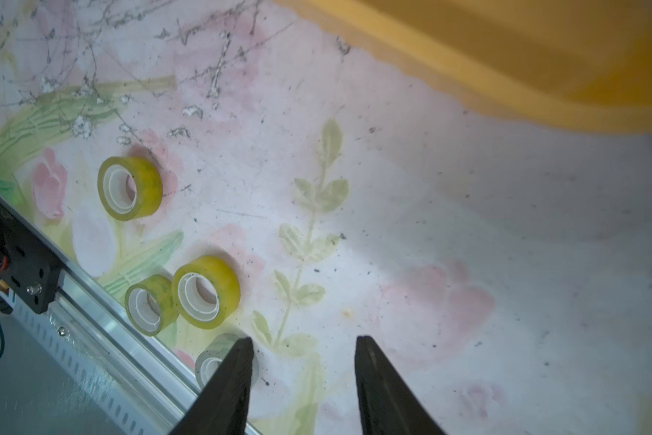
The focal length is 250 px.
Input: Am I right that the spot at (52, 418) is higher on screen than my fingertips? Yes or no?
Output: no
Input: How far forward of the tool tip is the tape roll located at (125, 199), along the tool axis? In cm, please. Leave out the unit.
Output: 11.9
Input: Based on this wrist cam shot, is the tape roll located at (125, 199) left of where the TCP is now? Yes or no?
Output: yes
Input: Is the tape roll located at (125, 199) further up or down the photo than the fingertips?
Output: up
